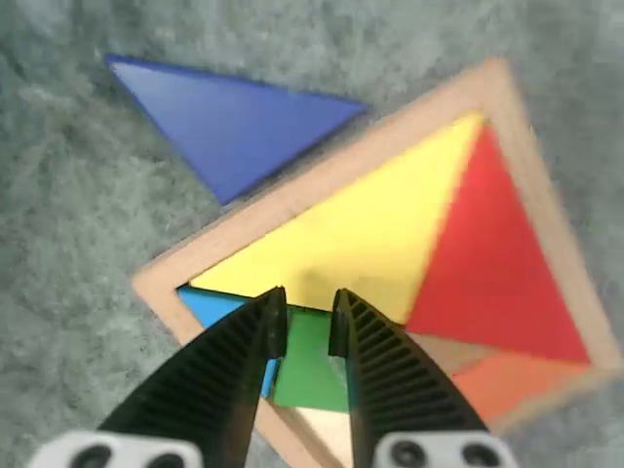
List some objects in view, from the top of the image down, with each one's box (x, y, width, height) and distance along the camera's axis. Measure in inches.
- blue triangle: [106, 56, 260, 148]; 4.6 in
- yellow triangle: [190, 113, 293, 210]; 5.1 in
- red triangle: [407, 127, 183, 236]; 5.3 in
- blue triangle: [177, 286, 100, 112]; 5.3 in
- orange puzzle piece: [452, 352, 138, 69]; 5.9 in

